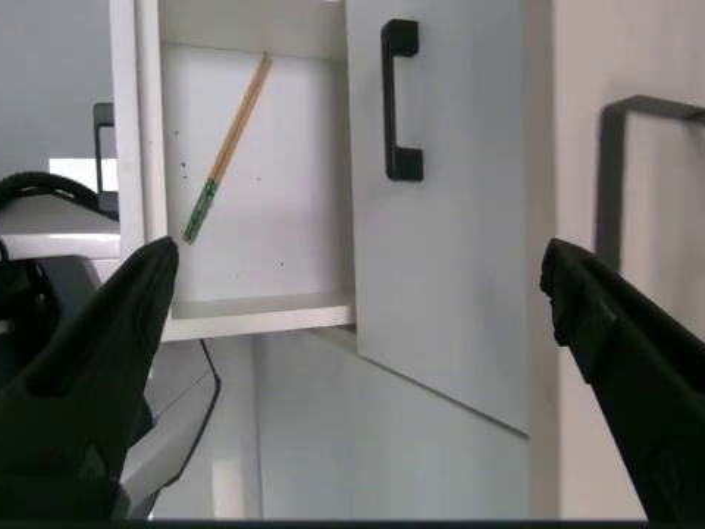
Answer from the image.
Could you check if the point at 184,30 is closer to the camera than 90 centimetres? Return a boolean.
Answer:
true
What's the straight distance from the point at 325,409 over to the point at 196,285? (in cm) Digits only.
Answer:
20.4
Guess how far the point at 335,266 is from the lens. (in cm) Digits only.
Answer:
60.0
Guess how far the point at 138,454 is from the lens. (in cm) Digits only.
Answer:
64.8
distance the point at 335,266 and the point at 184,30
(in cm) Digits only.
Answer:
31.2
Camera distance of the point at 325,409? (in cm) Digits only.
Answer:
50.4
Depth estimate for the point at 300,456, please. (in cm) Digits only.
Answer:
59.5
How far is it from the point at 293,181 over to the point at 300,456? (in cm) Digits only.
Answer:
34.2
